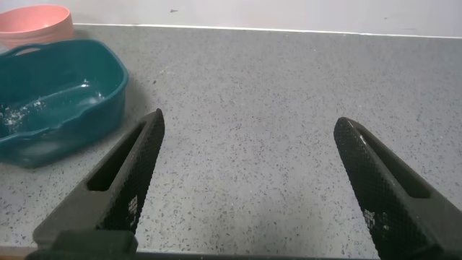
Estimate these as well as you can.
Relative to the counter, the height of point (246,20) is 1 in.
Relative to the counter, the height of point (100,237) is 8 in.
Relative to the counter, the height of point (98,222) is 8 in.
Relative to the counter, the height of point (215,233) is 0 in.
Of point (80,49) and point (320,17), point (80,49) is higher.
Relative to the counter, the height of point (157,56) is 0 in.
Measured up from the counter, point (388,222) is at 7 in.
